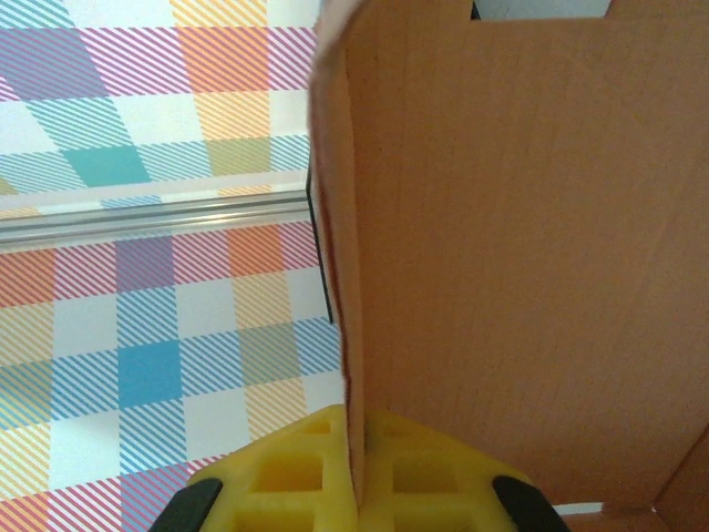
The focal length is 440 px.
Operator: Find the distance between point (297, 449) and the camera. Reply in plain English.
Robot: The estimated depth of point (297, 449) from the camera is 0.072 m.
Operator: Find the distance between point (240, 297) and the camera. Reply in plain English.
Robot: The estimated depth of point (240, 297) from the camera is 0.695 m.
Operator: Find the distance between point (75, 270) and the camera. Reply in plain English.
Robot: The estimated depth of point (75, 270) from the camera is 0.671 m.
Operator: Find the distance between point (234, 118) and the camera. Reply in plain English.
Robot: The estimated depth of point (234, 118) from the camera is 0.549 m.
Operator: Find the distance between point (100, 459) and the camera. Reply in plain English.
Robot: The estimated depth of point (100, 459) from the camera is 0.587 m.
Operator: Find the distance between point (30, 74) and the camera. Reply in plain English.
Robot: The estimated depth of point (30, 74) from the camera is 0.434 m.
